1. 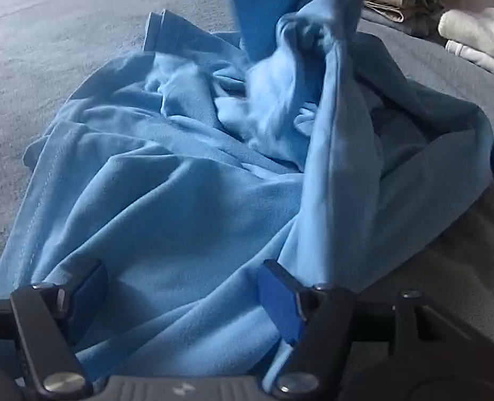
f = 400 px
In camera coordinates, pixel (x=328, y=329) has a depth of 8.3 cm.
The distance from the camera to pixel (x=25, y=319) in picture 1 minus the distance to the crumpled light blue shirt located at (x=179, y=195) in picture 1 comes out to -10.9 cm.
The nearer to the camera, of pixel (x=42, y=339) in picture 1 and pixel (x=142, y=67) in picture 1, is pixel (x=42, y=339) in picture 1.
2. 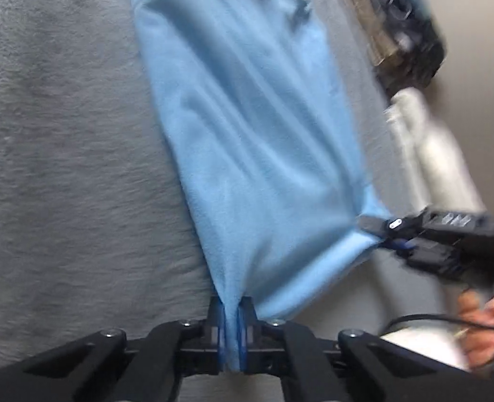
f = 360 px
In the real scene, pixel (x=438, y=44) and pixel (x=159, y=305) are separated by 63.4 cm, point to point.
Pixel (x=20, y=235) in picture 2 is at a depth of 8.8 cm.
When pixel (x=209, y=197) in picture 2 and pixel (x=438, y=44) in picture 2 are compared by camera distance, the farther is pixel (x=438, y=44) in picture 2.
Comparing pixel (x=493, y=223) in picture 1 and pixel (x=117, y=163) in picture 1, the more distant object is pixel (x=493, y=223) in picture 1.
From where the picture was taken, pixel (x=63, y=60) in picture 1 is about 33.3 cm away.
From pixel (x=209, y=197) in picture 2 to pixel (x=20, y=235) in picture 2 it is 7.9 cm.
